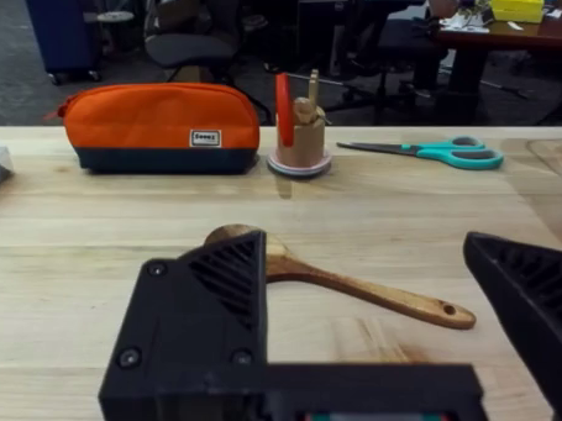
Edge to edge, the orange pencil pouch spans 0.104 metres.
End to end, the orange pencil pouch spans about 0.230 metres.
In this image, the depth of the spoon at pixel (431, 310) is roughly 0.367 metres.
